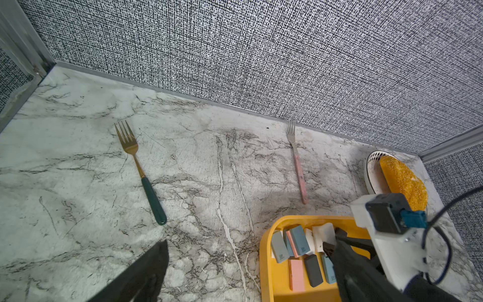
<question>Filling the blank in 'the pink-handled fork at <290, 130> is to the ___ of the green-handled fork at <126, 136>', which word makes it true, left or right?</question>
<answer>Right.</answer>
<question>If this camera image were flipped horizontally once, which side of the pink-handled fork at <290, 130> would the green-handled fork at <126, 136> be on: right or left?</question>
<answer>Right.</answer>
<question>Suppose the image is mirrored top-to-bottom; is the black eraser at <312, 267> then positioned lower in it than the pink-handled fork at <290, 130>?</question>
<answer>No.</answer>
